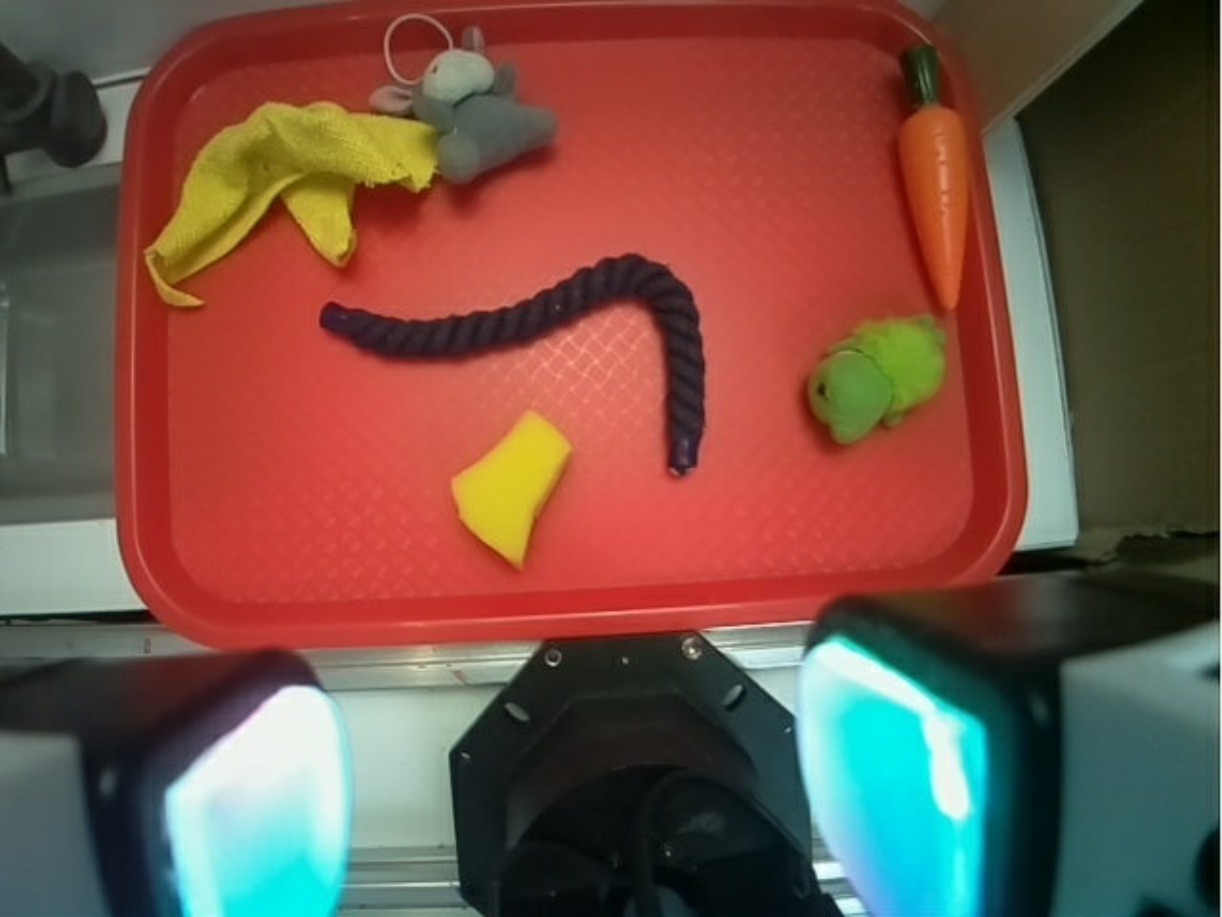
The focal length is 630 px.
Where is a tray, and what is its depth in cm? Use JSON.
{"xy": [575, 593], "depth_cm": 27.8}
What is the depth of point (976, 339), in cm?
28.3
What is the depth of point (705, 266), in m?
0.291
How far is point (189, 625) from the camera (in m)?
0.263
